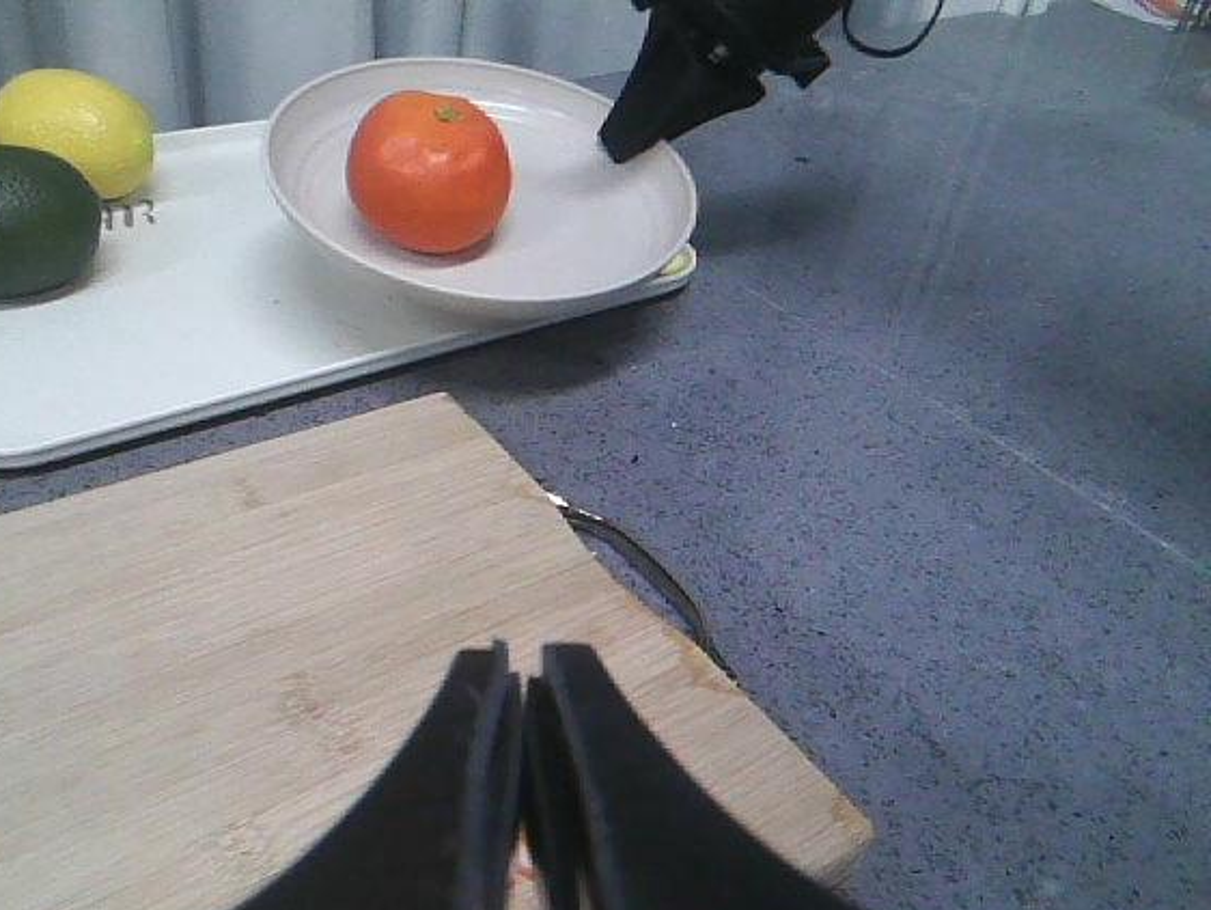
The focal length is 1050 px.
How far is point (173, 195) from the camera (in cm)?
58.5
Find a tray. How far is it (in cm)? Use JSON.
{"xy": [207, 313], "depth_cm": 49.4}
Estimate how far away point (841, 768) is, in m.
0.329
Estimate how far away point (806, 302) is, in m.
0.567
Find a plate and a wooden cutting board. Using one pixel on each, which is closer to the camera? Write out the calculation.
Plate: pixel (591, 225), depth: about 51.6 cm
Wooden cutting board: pixel (117, 695), depth: about 30.6 cm
Compare the depths: 30.6 < 51.6
Answer: wooden cutting board
